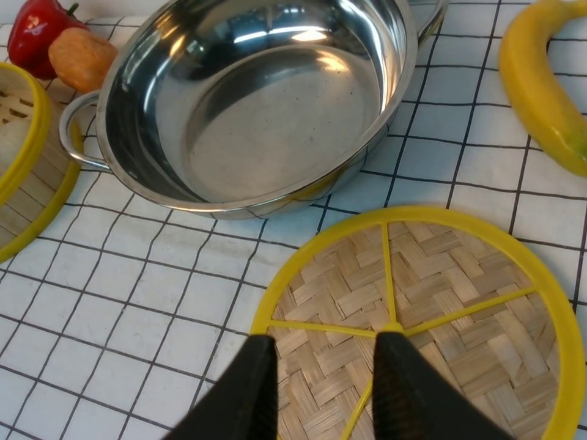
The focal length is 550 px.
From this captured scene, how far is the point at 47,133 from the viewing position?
53.5cm

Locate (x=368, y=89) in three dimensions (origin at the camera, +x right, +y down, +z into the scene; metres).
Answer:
(0.068, -0.118, 0.502)

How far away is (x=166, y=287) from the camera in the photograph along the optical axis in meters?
0.48

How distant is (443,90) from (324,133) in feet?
0.36

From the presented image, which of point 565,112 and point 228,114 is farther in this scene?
point 228,114

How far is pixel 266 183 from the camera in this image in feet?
1.61

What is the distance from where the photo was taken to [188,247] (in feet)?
1.61

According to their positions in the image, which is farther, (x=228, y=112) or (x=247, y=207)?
(x=228, y=112)

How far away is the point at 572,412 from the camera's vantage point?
0.32 metres

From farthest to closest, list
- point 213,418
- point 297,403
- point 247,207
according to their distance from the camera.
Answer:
1. point 247,207
2. point 297,403
3. point 213,418

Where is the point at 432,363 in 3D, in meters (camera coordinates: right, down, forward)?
(0.087, 0.090, 0.344)

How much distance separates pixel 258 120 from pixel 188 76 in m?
0.09

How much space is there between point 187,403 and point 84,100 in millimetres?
294

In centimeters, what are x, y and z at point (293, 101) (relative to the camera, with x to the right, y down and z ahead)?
(0.0, -11.4, 53.3)

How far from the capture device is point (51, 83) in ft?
2.19

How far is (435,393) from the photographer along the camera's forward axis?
0.09m

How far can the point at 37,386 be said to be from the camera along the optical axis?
465 millimetres

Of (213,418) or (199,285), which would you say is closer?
(213,418)

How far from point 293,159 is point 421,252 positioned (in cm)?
15.6

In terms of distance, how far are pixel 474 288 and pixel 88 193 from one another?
0.39 meters

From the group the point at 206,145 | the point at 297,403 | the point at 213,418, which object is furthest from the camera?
the point at 206,145

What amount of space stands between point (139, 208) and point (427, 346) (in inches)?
12.09

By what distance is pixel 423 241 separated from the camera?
0.40 meters
